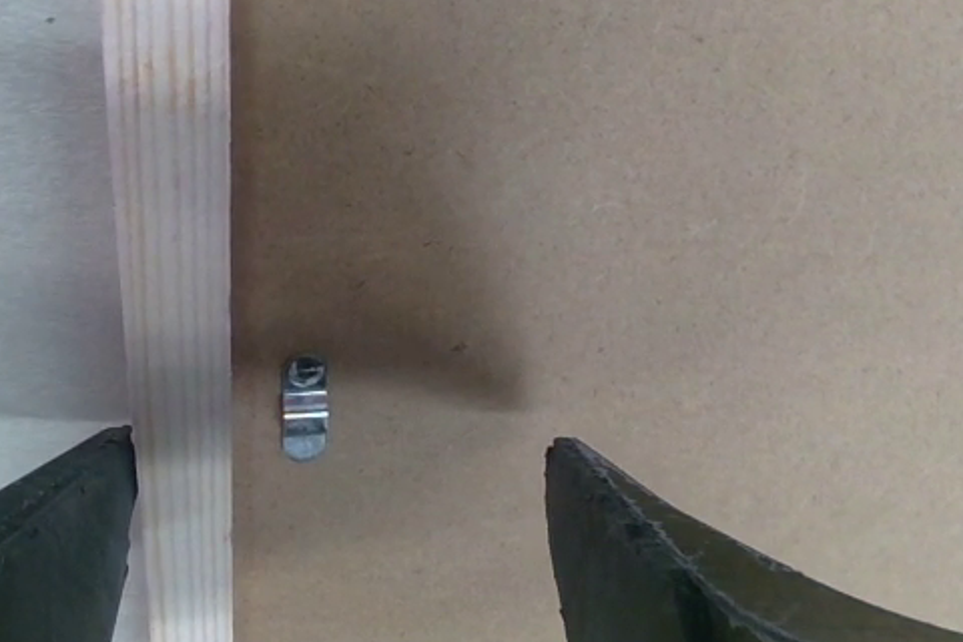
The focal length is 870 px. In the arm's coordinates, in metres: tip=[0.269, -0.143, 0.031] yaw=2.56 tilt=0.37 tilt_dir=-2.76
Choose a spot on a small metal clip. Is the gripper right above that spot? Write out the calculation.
Small metal clip: at (303, 374)
Spot straight below the gripper: (314, 394)
Offset right in the picture ≈ -0.001 m
Offset up in the picture ≈ 0.004 m
Picture right, in the arm's axes = (cos(yaw), sin(yaw)) = (cos(2.56), sin(2.56)) = (-0.836, 0.549)
Picture up, in the arm's axes = (-sin(yaw), cos(yaw)) = (-0.549, -0.836)
Move = offset right · picture right + offset up · picture up = -0.001 · (-0.836, 0.549) + 0.004 · (-0.549, -0.836) = (-0.001, -0.004) m
New position = tip + move = (0.269, -0.143) + (-0.001, -0.004) = (0.268, -0.147) m
Length of the move = √((-0.001)² + (-0.004)²) = 0.004 m
Lined up (within 0.02 m)? 0.004 < 0.02, so yes
